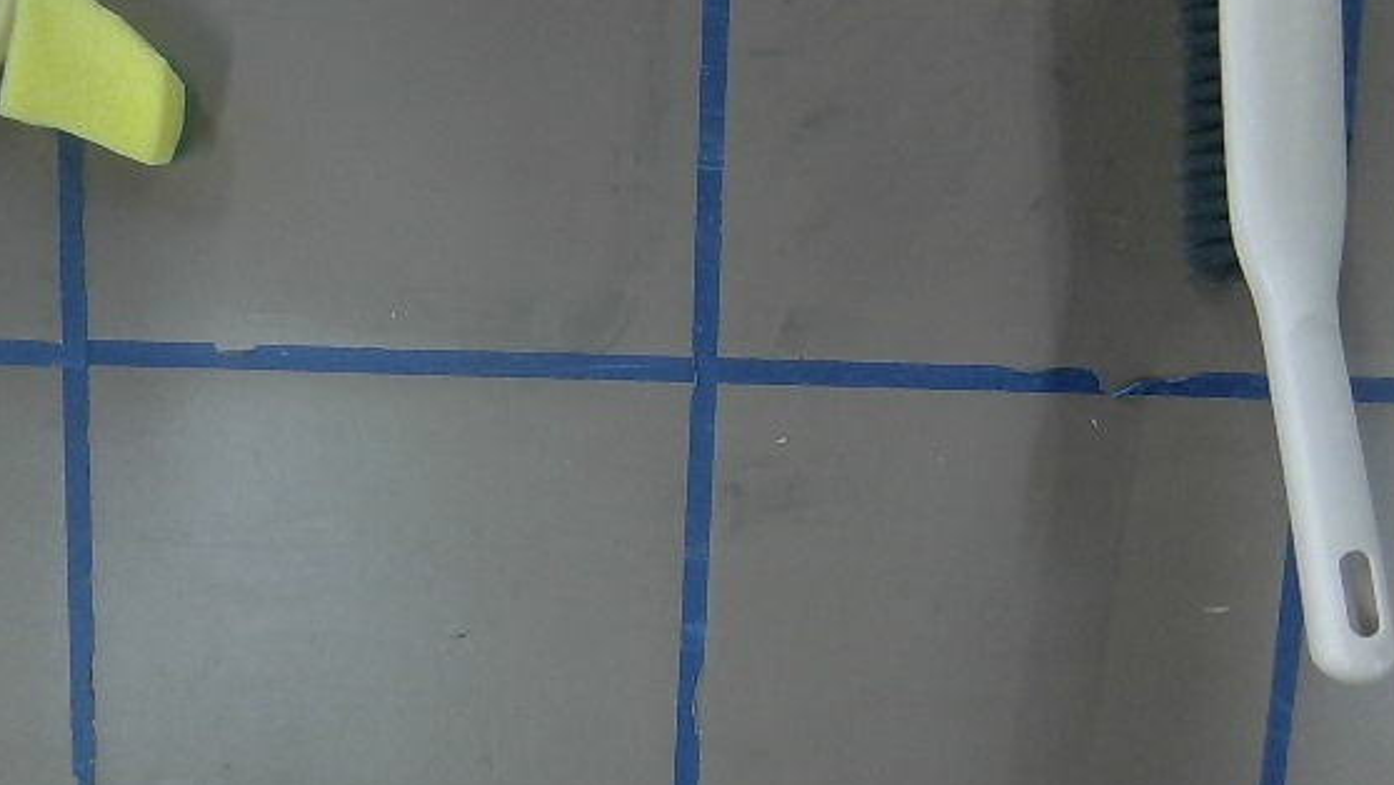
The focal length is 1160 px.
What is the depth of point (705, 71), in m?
0.437
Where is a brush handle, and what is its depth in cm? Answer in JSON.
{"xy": [1347, 613], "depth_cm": 37.2}
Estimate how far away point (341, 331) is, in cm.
45.0
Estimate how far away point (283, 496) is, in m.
0.458
